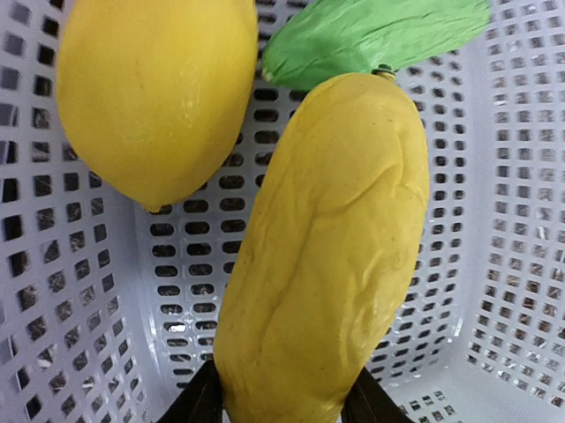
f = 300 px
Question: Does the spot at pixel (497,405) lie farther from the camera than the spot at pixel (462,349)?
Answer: no

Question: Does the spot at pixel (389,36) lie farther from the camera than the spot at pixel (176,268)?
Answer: no

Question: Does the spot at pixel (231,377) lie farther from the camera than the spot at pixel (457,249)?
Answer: no

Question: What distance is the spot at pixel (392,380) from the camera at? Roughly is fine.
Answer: 158 mm

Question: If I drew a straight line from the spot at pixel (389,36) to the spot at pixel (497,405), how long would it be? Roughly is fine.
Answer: 211 mm

